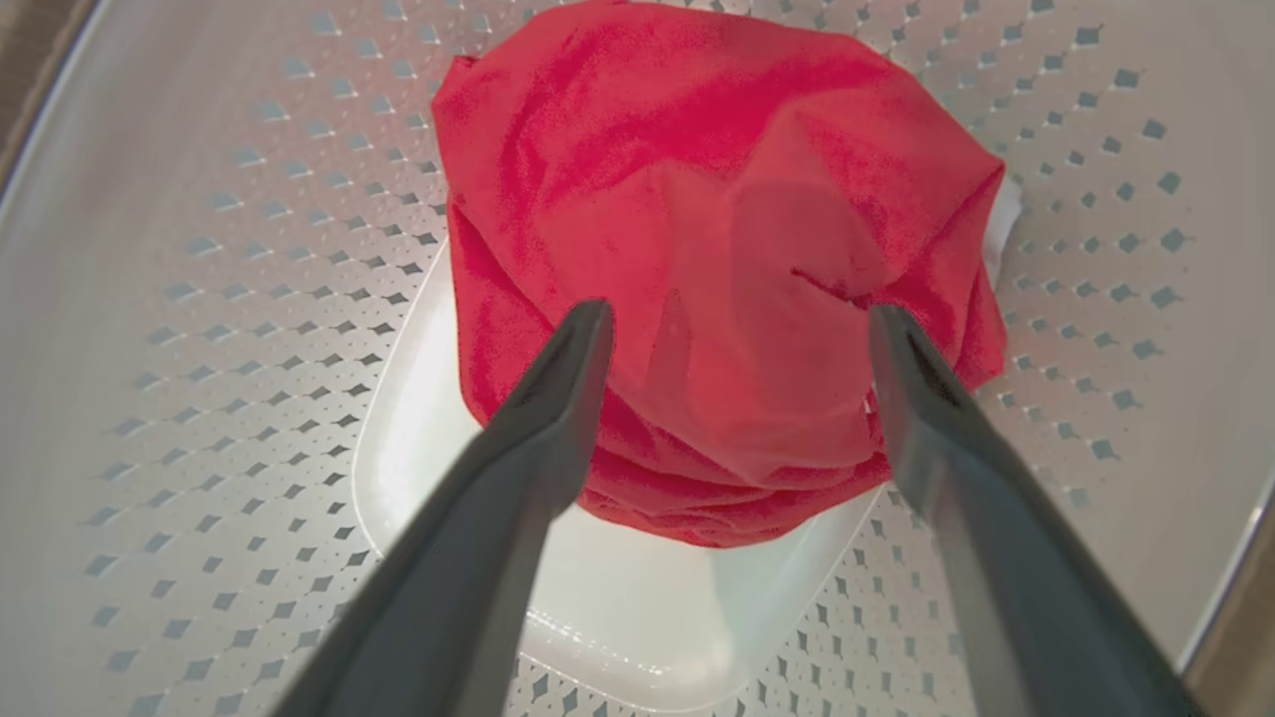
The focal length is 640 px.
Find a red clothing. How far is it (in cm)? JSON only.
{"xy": [698, 166], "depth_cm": 17.8}
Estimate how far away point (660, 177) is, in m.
0.168
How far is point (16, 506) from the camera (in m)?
0.131
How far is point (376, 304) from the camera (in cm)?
21.8
